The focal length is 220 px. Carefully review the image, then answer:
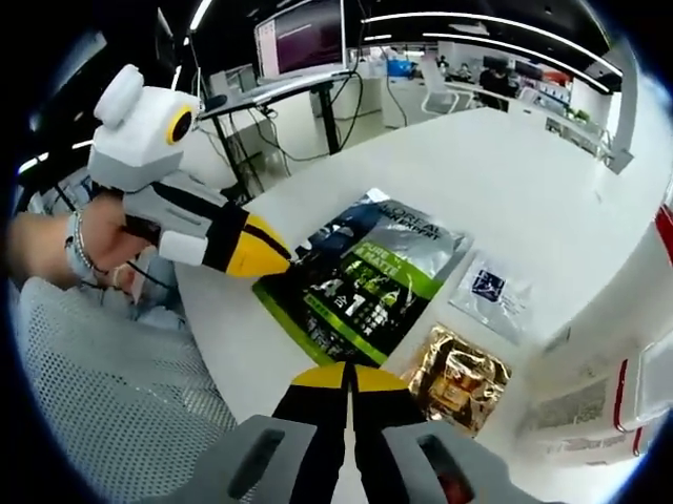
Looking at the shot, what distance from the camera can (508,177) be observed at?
0.241 m

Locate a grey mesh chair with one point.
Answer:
(116,399)

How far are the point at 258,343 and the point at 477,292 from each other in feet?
0.529

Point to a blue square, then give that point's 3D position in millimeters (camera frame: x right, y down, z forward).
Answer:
(491,289), at (104, 20, 141)

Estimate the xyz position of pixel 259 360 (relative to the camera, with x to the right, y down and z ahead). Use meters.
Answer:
(-0.063, 0.067, 0.132)

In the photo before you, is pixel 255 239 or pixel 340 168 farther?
pixel 340 168

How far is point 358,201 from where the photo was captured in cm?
22.8

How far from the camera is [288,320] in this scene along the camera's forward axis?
0.487ft

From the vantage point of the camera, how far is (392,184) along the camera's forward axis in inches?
9.58

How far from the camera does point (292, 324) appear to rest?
146 millimetres

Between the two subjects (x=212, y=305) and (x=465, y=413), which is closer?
(x=465, y=413)

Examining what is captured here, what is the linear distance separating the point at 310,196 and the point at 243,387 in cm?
20.6

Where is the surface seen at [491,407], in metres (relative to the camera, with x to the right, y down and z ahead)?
(0.083, 0.086, 0.090)

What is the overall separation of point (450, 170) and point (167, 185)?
0.311 meters

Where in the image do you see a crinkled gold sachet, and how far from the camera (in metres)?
[457, 380], 0.106 metres

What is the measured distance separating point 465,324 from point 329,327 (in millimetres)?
90

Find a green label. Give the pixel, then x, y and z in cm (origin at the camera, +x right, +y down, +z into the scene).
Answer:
(394, 269), at (3.2, 0.5, 16.2)

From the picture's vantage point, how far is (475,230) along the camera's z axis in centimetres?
18.1

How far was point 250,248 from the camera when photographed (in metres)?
0.134

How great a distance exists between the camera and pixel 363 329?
5.39 inches

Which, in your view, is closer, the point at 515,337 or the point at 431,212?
the point at 515,337
